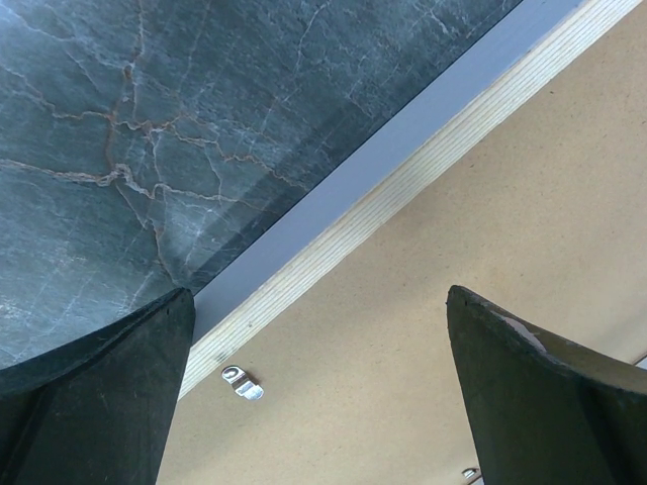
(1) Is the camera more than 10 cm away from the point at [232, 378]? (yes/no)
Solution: Yes.
